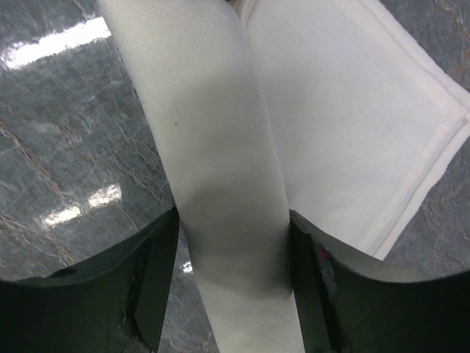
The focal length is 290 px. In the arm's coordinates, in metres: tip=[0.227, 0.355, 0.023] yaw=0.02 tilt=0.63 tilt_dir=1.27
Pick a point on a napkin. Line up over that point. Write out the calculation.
Napkin: at (345, 110)
Going straight down, the gripper lands at: (229, 217)
Error right in the picture ~ 0.067 m
Error up in the picture ~ 0.053 m
Picture right, in the arm's axes = (cos(yaw), sin(yaw)) = (cos(0.02), sin(0.02)) = (1.000, 0.020)
Picture up, in the arm's axes = (-sin(yaw), cos(yaw)) = (-0.020, 1.000)
Move = error right * picture right + error up * picture up = 0.067 * (1.000, 0.020) + 0.053 * (-0.020, 1.000) = (0.066, 0.054) m
Target = tip + move = (0.227, 0.355) + (0.066, 0.054) = (0.293, 0.409) m
Length of the move = sqrt(0.066**2 + 0.054**2) = 0.085 m
Lined up already (within 0.02 m)? 0.085 >= 0.02, so no
